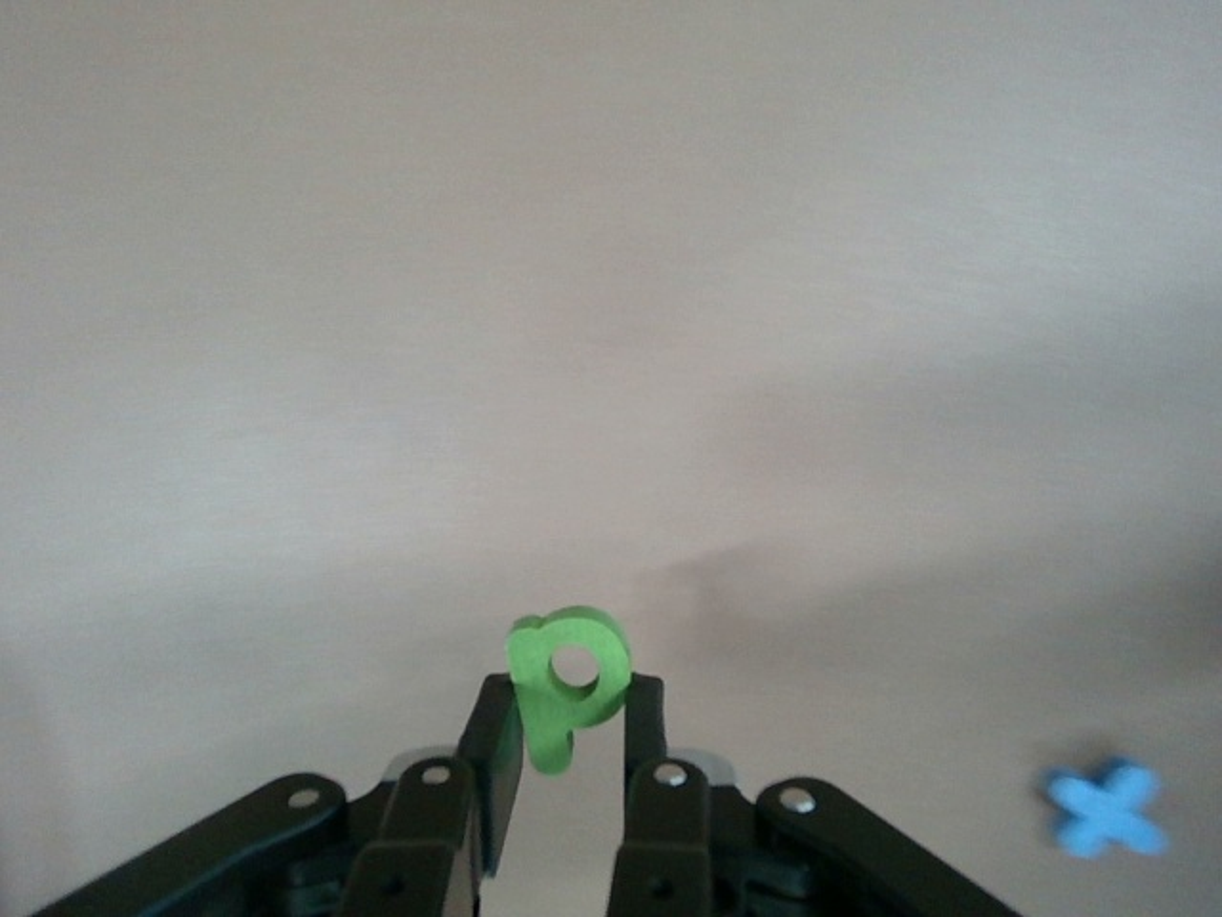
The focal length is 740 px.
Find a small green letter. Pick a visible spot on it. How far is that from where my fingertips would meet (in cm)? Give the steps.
Where the fingertips would meet: pixel (570, 746), depth ~ 16.4 cm
Small green letter: pixel (558, 707), depth ~ 14.9 cm
Ahead = object depth - fingertip depth = 14.9 - 16.4 = -1.5 cm
Right of the fingertips ~ -0.1 cm
Down from the fingertips ~ -1.4 cm
Total distance = sqrt(ahead**2 + right**2 + down**2) = sqrt((-1.5)**2 + (-0.1)**2 + (-1.4)**2) = 2.1 cm
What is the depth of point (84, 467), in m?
0.23
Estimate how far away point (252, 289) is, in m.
0.22
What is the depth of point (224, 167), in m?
0.22
